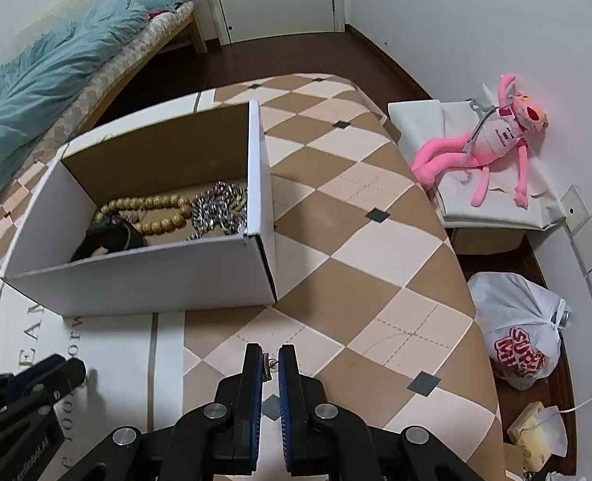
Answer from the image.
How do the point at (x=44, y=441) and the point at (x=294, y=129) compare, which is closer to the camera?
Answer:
point at (x=44, y=441)
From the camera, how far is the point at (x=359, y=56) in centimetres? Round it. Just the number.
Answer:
148
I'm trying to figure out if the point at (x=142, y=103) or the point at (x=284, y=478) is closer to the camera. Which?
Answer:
point at (x=284, y=478)
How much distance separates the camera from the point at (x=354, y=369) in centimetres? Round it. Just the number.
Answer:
15
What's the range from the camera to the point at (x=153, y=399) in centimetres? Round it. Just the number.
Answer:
14
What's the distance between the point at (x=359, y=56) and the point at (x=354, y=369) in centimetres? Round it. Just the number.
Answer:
181
